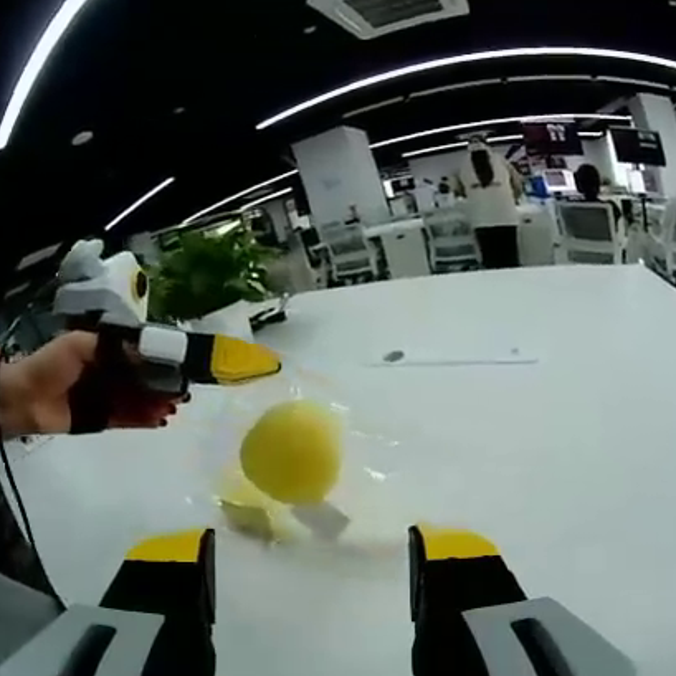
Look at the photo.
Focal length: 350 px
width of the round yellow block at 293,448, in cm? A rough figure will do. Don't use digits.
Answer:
eight centimetres
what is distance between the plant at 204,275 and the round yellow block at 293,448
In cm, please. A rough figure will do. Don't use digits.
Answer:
sixty-three centimetres
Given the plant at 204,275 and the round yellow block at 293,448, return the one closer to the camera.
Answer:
the round yellow block
